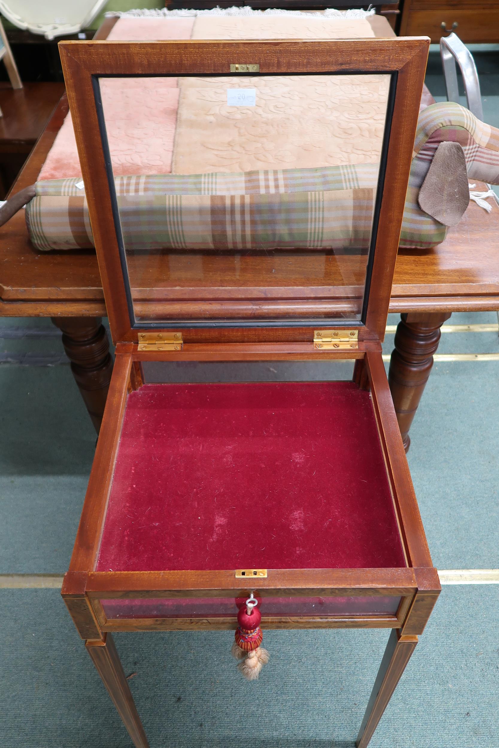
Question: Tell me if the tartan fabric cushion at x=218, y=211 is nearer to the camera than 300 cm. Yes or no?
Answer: Yes.

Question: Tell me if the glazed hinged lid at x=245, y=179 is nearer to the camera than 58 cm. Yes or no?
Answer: No.

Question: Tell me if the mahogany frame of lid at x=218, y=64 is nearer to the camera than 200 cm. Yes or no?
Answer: Yes.

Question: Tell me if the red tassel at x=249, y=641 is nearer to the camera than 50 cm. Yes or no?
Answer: No.

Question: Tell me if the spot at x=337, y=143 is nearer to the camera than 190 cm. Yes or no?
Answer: Yes.

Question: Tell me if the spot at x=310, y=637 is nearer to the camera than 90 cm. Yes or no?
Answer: No.

